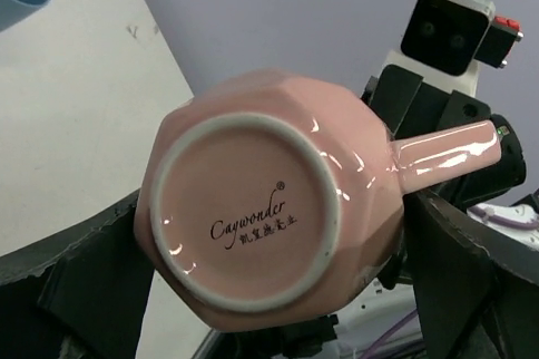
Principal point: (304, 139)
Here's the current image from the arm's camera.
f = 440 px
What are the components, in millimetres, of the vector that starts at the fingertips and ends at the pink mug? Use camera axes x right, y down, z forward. (2, -14, -41)
